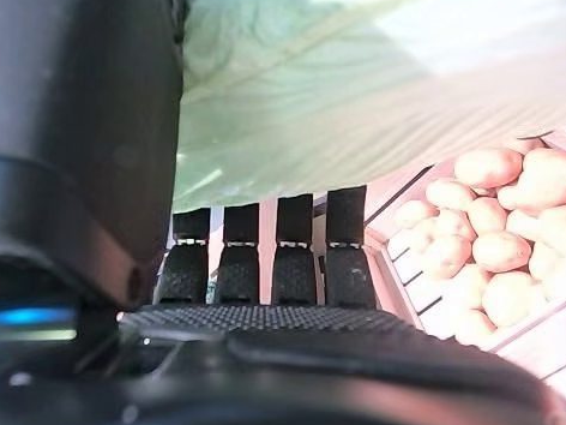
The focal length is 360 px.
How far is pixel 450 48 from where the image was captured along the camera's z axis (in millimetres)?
100

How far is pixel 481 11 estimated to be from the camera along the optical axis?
9.8 cm

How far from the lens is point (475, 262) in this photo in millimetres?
564

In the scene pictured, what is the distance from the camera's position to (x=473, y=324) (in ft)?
1.639

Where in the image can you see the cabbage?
[384,58]

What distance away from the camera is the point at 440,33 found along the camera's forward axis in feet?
0.324
